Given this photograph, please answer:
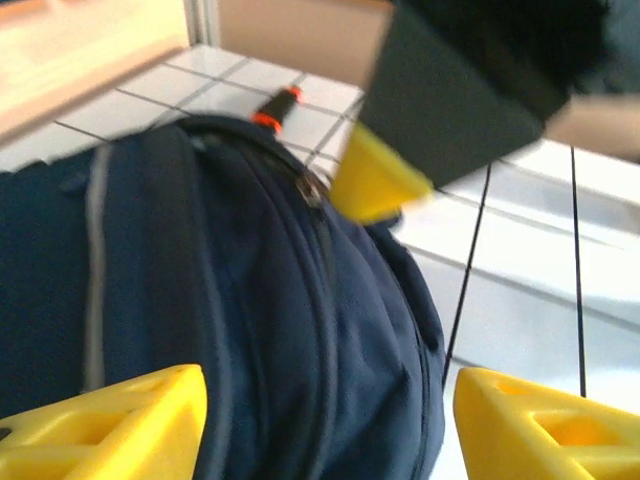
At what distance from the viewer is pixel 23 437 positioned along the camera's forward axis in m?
0.06

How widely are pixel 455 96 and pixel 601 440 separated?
0.09 m

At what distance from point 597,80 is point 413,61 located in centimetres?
4.8

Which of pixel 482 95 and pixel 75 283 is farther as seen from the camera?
pixel 75 283

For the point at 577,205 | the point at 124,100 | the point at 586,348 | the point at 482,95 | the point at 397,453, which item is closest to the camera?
the point at 482,95

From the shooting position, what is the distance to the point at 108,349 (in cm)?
12.9

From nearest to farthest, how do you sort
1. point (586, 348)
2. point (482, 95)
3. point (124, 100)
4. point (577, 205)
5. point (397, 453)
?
1. point (482, 95)
2. point (397, 453)
3. point (586, 348)
4. point (577, 205)
5. point (124, 100)

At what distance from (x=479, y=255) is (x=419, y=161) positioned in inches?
11.87

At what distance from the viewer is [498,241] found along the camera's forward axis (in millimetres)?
415

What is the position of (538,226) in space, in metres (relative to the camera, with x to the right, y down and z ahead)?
(0.233, -0.014, 0.436)

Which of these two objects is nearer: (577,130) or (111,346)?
(111,346)

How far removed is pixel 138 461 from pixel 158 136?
0.17 m

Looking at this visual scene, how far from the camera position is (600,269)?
39.8 cm

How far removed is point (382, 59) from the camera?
11.6cm

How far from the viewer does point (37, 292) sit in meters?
0.15

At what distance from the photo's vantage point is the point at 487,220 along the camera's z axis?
43.6 cm

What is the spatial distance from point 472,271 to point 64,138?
1.534 feet

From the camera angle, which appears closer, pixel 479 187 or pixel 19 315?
pixel 19 315

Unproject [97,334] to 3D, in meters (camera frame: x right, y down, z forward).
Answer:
(-0.072, 0.031, 0.134)

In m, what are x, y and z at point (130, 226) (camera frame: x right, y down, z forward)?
(-0.074, -0.005, 0.161)

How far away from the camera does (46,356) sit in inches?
5.33

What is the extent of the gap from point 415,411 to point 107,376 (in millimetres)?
100

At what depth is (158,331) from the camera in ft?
0.42
